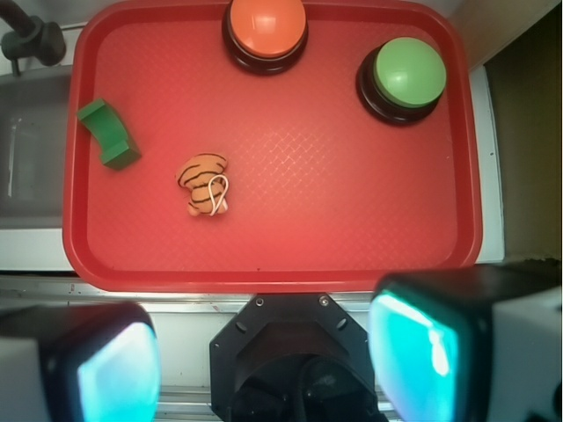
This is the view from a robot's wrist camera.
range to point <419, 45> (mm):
270
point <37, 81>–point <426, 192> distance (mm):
437
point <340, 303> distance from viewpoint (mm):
286
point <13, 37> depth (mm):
262
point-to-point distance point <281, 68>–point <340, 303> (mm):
245
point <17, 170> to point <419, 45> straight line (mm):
433
